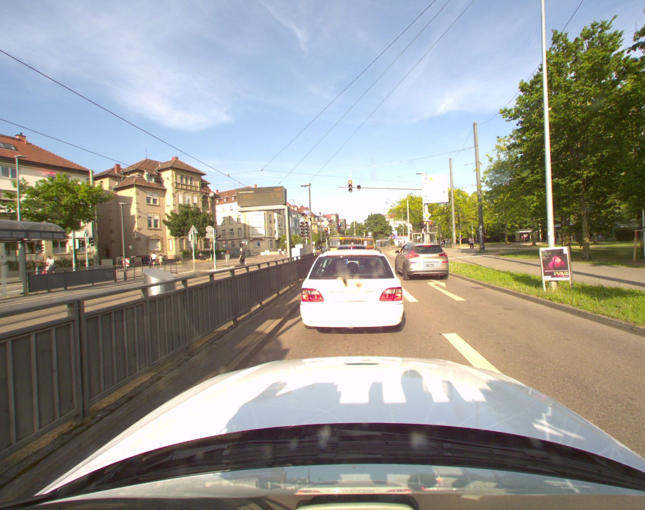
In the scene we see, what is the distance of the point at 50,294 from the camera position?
1346 centimetres

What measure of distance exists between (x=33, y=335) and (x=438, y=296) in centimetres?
950

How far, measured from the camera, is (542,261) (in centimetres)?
749

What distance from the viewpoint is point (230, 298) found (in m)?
5.24

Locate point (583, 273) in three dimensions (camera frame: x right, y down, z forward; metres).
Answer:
(9.31, 0.64, 9.48)

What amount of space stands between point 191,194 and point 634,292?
190 ft

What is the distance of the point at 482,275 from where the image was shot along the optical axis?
441 inches

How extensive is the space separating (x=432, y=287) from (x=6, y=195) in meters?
48.5

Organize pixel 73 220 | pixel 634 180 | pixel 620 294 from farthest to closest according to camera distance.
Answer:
pixel 73 220, pixel 634 180, pixel 620 294

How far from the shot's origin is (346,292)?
469cm

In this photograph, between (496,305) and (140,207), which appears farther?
(140,207)

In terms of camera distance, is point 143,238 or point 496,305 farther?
point 143,238

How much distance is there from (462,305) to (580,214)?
43.3ft

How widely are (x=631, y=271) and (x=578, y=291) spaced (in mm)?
4403

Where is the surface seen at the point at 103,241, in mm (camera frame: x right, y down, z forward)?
(-35022, -2227, 51049)

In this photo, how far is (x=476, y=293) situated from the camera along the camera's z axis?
8480 millimetres

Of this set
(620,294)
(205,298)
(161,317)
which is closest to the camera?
(161,317)

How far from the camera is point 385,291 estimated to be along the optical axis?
14.8 feet

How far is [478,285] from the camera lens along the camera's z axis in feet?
33.2

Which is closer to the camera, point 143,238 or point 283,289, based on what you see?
point 283,289

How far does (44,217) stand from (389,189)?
34203 millimetres

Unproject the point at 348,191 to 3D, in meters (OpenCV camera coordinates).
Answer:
(1.87, -4.40, 20.26)

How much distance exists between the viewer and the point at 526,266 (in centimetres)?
1266
